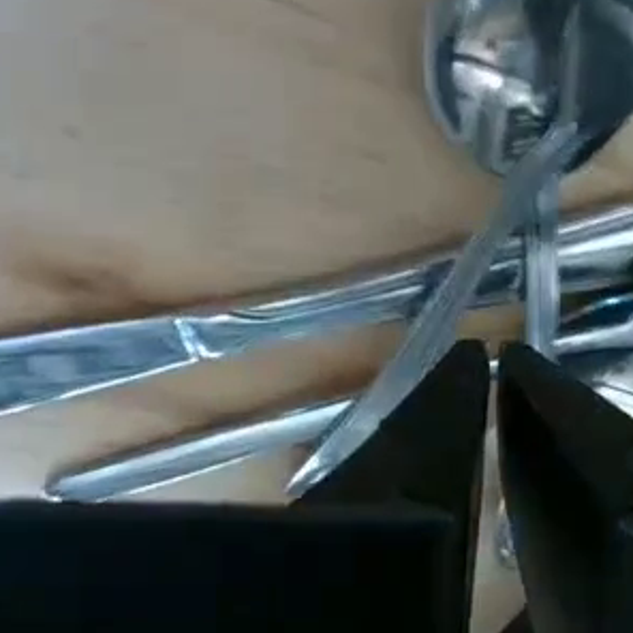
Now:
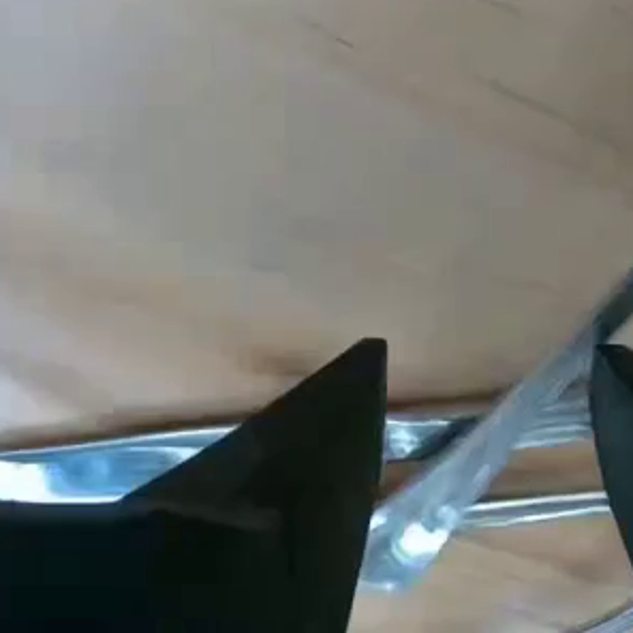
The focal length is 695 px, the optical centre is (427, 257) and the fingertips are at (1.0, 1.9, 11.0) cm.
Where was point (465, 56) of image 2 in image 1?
out of view
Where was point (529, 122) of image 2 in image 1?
[261, 11]
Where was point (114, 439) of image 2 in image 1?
out of view
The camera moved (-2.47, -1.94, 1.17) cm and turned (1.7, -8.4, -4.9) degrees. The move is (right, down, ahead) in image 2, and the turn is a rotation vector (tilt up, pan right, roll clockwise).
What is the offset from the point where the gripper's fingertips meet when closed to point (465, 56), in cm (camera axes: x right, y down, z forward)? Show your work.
Same point in image 1: out of view, so can't triangulate
Depth by eye ≈ 10.8 cm
Right of the camera = (x - centre x) · depth / focal length = (465 - 427) · 10.8 / 695 = 0.6 cm
Down from the camera = (y - centre y) · depth / focal length = (56 - 257) · 10.8 / 695 = -3.1 cm
From the fingertips = (right, down, depth) - fingertips = (0.6, -3.1, 10.8) - (1.0, 1.9, 11.0) = (-0.4, -5.0, -0.2) cm
Between the fingers? no
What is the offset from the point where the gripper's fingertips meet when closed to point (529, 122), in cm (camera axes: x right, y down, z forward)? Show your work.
Same point in image 1: (261, 11)
Lens distortion: small
Corrected for the turn = (261, 11) rotated by (-1.7, 8.4, 4.9) degrees = (387, 30)
Disparity in x = 387 - 529 = -142 px
Pixels from centre = 387 - 427 = -40 px
Depth = (focal length · move right - pixels from centre · move ahead) / disparity = (695 · (-2.47) - (-40) · 1.17) / (-142) = (-1716.65 - (-46.8)) / (-142) = -1669.85 / (-142) = 11.8 cm
Right of the camera = (x - centre x) · depth / focal length = (529 - 427) · 11.8 / 695 = 1.7 cm
Down from the camera = (y - centre y) · depth / focal length = (122 - 257) · 11.8 / 695 = -2.3 cm
From the fingertips = (right, down, depth) - fingertips = (1.7, -2.3, 11.8) - (1.0, 1.9, 11.0) = (0.7, -4.2, 0.8) cm
Between the fingers? no
